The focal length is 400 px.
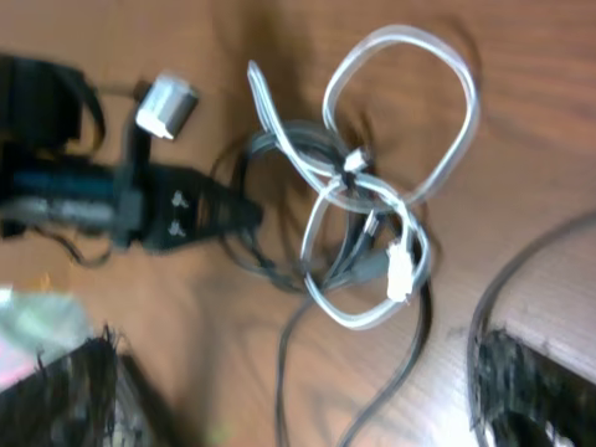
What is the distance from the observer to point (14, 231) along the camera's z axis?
0.972ft

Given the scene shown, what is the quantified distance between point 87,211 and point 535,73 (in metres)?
0.298

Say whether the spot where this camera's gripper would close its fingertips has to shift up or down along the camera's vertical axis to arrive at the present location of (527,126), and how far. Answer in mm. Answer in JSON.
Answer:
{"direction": "up", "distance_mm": 86}

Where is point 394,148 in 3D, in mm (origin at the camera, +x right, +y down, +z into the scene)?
(65, -51, 275)

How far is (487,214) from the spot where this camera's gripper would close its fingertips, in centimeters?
17.6

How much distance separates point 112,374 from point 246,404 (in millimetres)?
312

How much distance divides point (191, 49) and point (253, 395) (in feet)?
1.370

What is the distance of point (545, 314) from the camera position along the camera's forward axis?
203mm

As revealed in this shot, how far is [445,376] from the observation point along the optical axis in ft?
0.781

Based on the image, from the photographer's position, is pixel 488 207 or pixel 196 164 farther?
pixel 196 164

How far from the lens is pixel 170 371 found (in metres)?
0.489

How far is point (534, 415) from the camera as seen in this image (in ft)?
0.246

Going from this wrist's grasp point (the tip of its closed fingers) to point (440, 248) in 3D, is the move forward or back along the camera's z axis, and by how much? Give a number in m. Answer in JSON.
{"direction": "forward", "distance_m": 0.151}

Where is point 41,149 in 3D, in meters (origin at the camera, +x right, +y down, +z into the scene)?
(-0.193, -0.056, 0.296)

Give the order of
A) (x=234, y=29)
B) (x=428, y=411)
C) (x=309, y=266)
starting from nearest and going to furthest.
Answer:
(x=428, y=411)
(x=309, y=266)
(x=234, y=29)

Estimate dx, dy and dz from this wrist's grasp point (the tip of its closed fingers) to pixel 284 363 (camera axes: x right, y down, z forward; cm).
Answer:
(-0.9, 8.3, 24.5)

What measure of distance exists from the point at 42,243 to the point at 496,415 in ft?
3.013

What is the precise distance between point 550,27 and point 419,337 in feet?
0.609

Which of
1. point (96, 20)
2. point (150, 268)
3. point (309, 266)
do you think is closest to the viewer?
point (309, 266)

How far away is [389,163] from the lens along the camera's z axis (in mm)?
277

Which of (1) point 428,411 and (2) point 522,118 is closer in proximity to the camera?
(2) point 522,118

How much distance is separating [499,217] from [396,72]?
4.83 inches

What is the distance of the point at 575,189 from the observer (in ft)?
0.646

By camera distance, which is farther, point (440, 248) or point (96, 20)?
point (96, 20)

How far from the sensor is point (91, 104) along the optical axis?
1.041ft

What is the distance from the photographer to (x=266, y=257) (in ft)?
1.206

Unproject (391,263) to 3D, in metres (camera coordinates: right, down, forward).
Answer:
(0.060, 0.026, 0.262)
